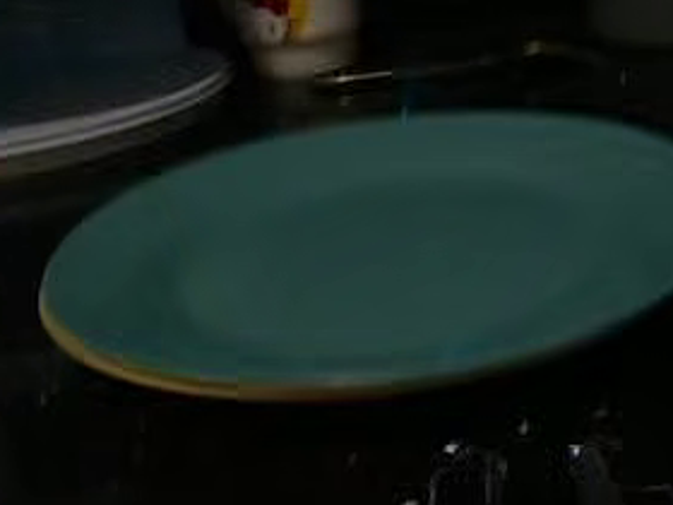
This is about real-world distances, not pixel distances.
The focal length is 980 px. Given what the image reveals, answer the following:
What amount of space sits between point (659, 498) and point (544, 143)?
1.021 feet

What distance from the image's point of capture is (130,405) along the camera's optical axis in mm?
280

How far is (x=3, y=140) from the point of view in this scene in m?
0.516

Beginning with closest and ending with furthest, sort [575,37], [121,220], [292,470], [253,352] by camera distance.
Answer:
1. [292,470]
2. [253,352]
3. [121,220]
4. [575,37]

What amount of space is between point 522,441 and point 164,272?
0.153 metres

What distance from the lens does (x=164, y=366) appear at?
254 millimetres

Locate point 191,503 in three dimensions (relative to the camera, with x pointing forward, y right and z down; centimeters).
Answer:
(23.4, -3.4, 6.0)

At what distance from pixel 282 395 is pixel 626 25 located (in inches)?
17.05

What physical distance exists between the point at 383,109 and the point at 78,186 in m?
0.166

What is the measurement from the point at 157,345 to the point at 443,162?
16.9 cm

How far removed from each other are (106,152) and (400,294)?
26.8 cm

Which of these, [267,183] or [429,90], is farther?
[429,90]

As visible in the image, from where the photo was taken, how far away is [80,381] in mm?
298

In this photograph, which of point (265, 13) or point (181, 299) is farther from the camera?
point (265, 13)

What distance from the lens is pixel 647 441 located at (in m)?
0.224

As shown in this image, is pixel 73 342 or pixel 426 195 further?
pixel 426 195

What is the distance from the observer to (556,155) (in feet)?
1.237

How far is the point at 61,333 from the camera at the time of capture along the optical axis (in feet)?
0.918

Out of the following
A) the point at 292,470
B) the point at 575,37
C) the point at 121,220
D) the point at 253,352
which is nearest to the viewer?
the point at 292,470

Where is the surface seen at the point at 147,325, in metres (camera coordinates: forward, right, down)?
(0.295, -0.054, 0.022)

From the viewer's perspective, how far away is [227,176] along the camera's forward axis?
1.342 feet

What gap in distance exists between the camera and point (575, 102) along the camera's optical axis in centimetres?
50.0

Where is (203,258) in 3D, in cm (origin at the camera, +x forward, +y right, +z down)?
(35.5, -4.6, 0.3)
